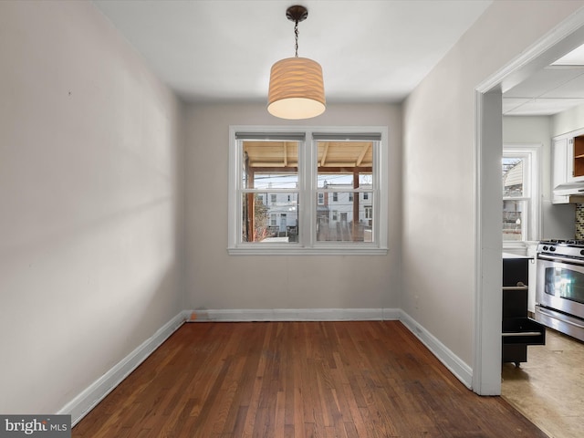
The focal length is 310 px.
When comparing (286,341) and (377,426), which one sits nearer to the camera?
(377,426)

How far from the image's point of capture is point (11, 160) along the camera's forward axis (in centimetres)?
150

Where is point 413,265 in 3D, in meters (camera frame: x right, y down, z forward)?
(1.36, 0.51, 3.48)

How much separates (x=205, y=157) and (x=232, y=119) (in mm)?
575

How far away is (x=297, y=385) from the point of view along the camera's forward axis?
2340 mm

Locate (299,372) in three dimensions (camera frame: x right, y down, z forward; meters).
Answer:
(0.06, 1.25, 2.53)

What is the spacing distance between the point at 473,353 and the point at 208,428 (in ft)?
6.20

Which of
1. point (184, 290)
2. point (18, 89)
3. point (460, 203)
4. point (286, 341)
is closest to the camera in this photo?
point (18, 89)

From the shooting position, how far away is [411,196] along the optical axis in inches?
140

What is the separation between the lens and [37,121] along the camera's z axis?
1.65 metres

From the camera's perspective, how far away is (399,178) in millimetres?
3883

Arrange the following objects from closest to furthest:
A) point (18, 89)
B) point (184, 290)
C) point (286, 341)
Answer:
1. point (18, 89)
2. point (286, 341)
3. point (184, 290)

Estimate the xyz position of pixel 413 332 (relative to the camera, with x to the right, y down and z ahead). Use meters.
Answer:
(1.33, 1.24, 3.39)

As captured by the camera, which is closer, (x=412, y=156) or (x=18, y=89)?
(x=18, y=89)

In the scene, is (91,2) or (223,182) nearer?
(91,2)

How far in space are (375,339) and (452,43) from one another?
9.23 feet

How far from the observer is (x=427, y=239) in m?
3.12

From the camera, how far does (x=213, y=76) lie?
10.3 ft

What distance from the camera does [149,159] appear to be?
9.61 feet

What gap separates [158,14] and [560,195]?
4.87 meters

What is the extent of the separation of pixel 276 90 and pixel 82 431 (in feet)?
7.86

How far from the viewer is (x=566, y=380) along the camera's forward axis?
2447 mm

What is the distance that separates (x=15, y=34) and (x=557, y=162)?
5452mm
